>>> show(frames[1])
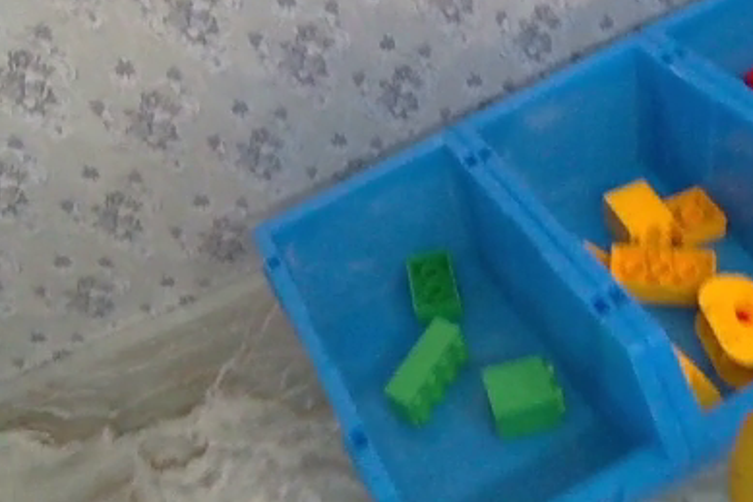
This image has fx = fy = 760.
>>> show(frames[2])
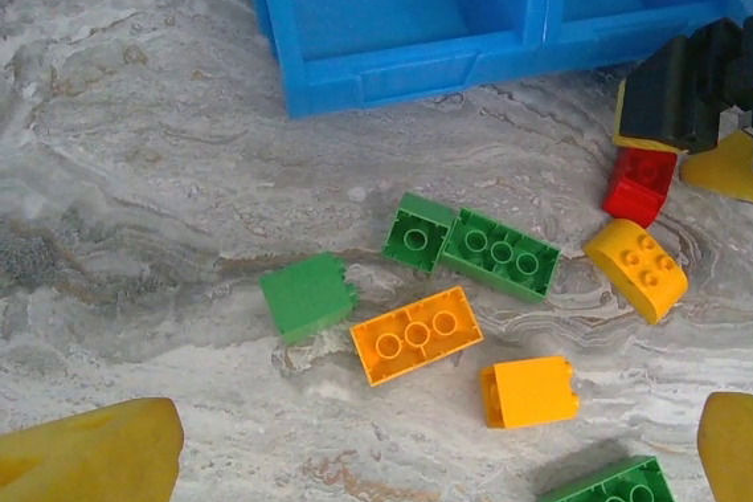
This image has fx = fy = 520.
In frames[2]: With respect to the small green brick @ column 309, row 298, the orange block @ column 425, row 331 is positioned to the right in the frame.
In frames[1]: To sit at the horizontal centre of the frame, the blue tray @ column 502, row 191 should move left.
